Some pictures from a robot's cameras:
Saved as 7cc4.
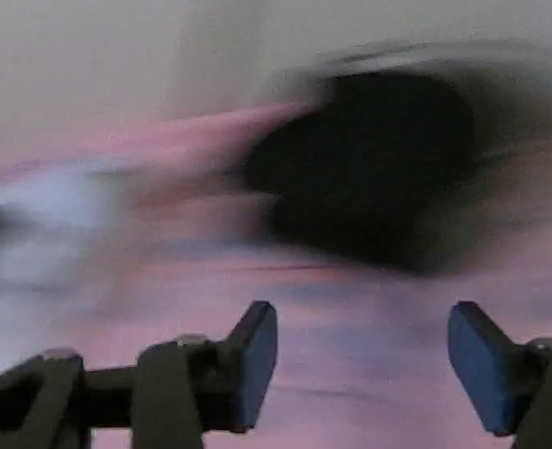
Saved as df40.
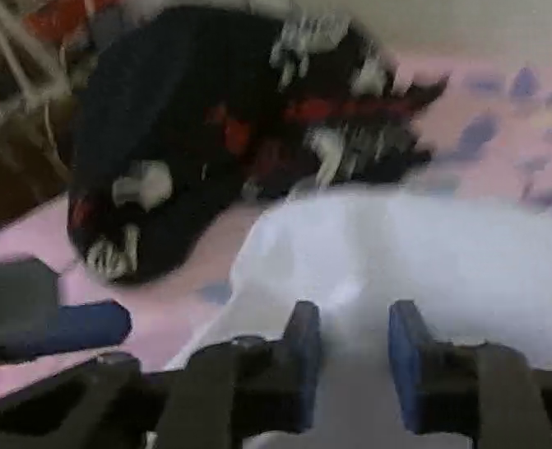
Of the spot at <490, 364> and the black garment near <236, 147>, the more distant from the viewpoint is the black garment near <236, 147>.
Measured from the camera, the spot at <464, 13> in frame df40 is 0.51 meters away.
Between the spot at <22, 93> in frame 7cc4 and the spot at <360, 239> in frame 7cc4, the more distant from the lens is the spot at <22, 93> in frame 7cc4.
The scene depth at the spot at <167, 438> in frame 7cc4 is 0.07 meters.
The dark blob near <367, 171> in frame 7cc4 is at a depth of 0.34 meters.
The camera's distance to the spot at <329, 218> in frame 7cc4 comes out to 0.35 meters.
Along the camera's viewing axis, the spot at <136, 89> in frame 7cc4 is 0.59 meters out.
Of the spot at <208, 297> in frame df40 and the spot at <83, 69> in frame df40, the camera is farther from the spot at <83, 69> in frame df40.
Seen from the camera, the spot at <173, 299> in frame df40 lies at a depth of 0.35 meters.
